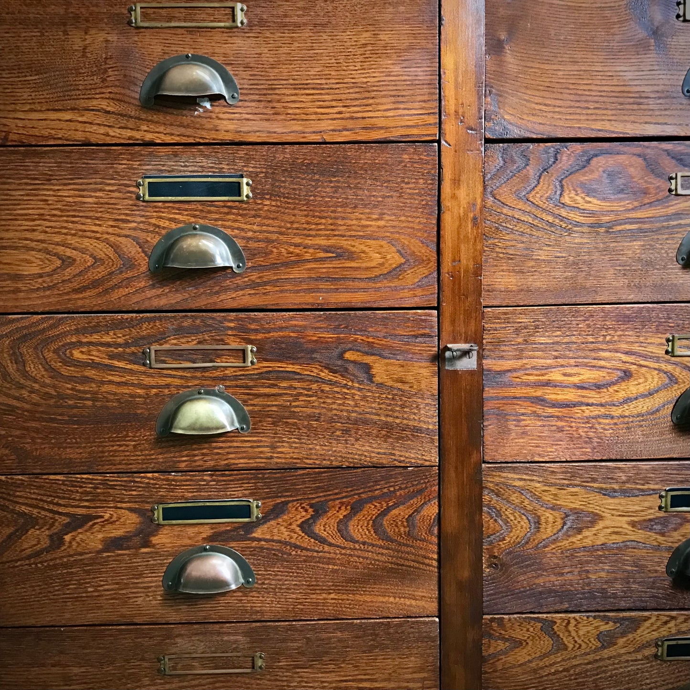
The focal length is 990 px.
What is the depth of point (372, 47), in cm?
88.4
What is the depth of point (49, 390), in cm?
90.1
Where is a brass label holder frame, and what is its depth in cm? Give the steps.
Location: (201, 364)
Edges: (144, 357), (254, 356)
Apparent size = sqrt((254 - 144)^2 + (357 - 356)^2) = 110 px
Physical size: about 10.1 cm
Depth = focal length * physical size / apparent size = 990 * 10.1 / 110 = 90.9 cm
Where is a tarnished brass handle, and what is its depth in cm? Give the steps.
Location: (196, 249)
Edges: (151, 249), (241, 249)
Apparent size = 241 - 151 = 90 px
Physical size: about 8.1 cm
Depth = focal length * physical size / apparent size = 990 * 8.1 / 90 = 89.1 cm
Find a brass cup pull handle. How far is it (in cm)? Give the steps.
Location: (189, 80)
Edges: (143, 80), (234, 79)
Apparent size = sqrt((234 - 143)^2 + (80 - 79)^2) = 91 px
Physical size: about 8.0 cm
Depth = focal length * physical size / apparent size = 990 * 8.0 / 91 = 87.0 cm
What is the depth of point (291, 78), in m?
0.89
